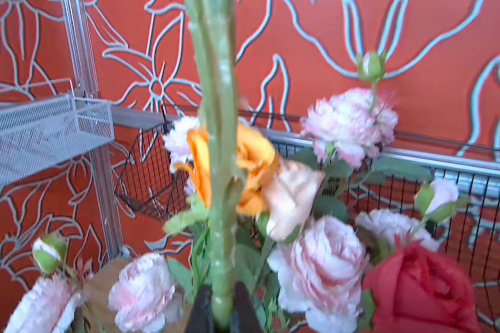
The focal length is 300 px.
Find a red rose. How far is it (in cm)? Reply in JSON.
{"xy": [419, 285], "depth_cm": 16.3}
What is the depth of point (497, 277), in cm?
38.6
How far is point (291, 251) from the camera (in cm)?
21.9
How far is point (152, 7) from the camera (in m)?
0.583
